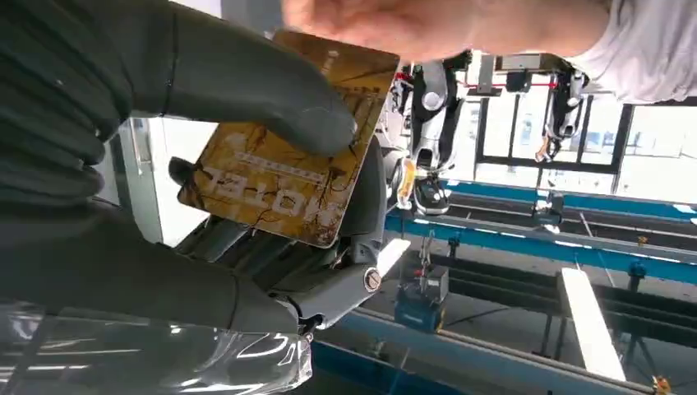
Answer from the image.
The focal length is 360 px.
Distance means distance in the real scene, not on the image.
point column 406, row 195 distance from point column 362, row 318	0.99 metres
straight-line distance point column 431, row 327 to point column 110, row 190	3.16 metres
estimated 3D distance, point column 437, row 290 to point column 413, row 164	0.76 metres
depth reading for point column 406, row 195	2.07 metres
